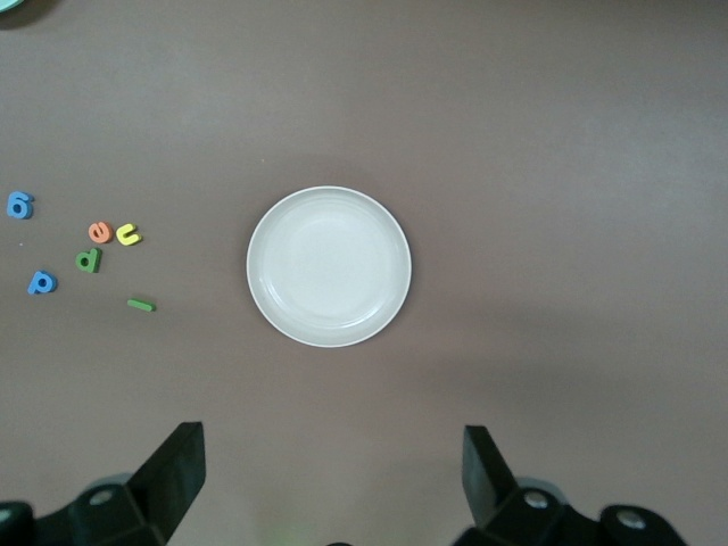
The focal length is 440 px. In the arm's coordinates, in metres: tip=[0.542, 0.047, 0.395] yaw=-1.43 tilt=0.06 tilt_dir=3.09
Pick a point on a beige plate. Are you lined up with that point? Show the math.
Beige plate: at (328, 267)
Spot straight below the gripper: (358, 266)
Offset right in the picture ≈ -0.038 m
Offset up in the picture ≈ -0.001 m
Picture right, in the arm's axes = (cos(yaw), sin(yaw)) = (cos(-1.43), sin(-1.43)) = (0.140, -0.990)
Picture up, in the arm's axes = (-sin(yaw), cos(yaw)) = (0.990, 0.140)
Move = offset right × picture right + offset up × picture up = -0.038 × (0.140, -0.990) + (-0.001) × (0.990, 0.140) = (-0.006, 0.037) m
Goal = tip + move = (0.542, 0.047) + (-0.006, 0.037) = (0.536, 0.084) m
Distance to move = √((-0.006)² + 0.037²) = 0.037 m
Lined up (within 0.02 m)? 0.037 ≥ 0.02, so no
